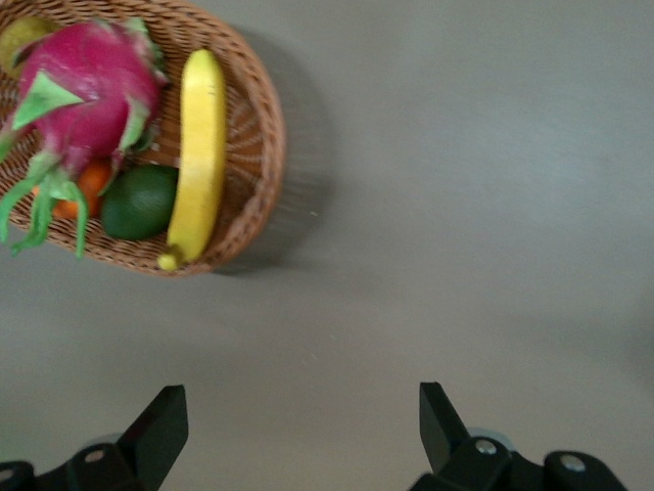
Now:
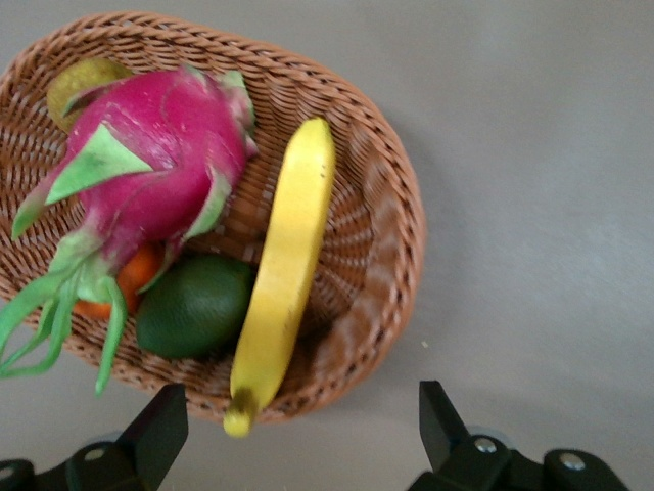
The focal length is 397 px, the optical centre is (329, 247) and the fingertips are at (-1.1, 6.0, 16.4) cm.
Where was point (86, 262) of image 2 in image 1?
[51, 171]
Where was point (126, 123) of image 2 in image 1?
[57, 68]
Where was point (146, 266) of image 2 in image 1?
[100, 177]
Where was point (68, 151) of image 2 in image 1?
[21, 94]
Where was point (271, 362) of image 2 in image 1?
[194, 229]
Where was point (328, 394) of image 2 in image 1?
[235, 248]
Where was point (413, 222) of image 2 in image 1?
[275, 120]
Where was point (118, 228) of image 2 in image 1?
[69, 147]
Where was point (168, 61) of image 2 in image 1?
[85, 14]
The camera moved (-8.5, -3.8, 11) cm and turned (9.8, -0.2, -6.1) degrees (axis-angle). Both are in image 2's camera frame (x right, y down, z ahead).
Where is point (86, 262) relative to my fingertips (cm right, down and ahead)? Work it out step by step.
Match in image 1: (51, 171)
Lens distortion: small
With the camera's turn undone = (51, 171) rotated by (-9.8, 0.2, 6.1) degrees = (65, 212)
Parallax in y = 212 − 262 = -50 px
Pixels from centre = 212 − 247 = -35 px
Depth = (focal length × move down − pixels from centre × move ahead) / parallax = (397 × (-3.8) − (-35) × 11) / (-50) = (-1508.6 − (-385)) / (-50) = -1123.6 / (-50) = 22.5 cm
Right of the camera ≈ -14.0 cm
Down from the camera ≈ 0.9 cm
From the fingertips = (right, down, depth) − fingertips = (-14.0, 0.9, 22.5) − (-1.1, 6.0, 16.4) = (-12.9, -5.1, 6.1) cm
Would the fingertips close on that exact spot? no
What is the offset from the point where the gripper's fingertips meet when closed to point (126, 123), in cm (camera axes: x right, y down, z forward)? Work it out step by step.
Match in image 1: (57, 68)
Lens distortion: small
With the camera's turn undone = (57, 68) rotated by (-9.8, 0.2, 6.1) degrees = (92, 119)
Parallax in x = 92 − 126 = -34 px
Pixels from centre = 92 − 329 = -237 px
Depth = (focal length × move right − pixels from centre × move ahead) / parallax = (397 × (-8.5) − (-237) × 11) / (-34) = (-3374.5 − (-2607)) / (-34) = -767.5 / (-34) = 22.6 cm
Right of the camera ≈ -11.7 cm
Down from the camera ≈ -7.2 cm
From the fingertips = (right, down, depth) − fingertips = (-11.7, -7.2, 22.6) − (-1.1, 6.0, 16.4) = (-10.6, -13.2, 6.2) cm
Would the fingertips close on that exact spot? no
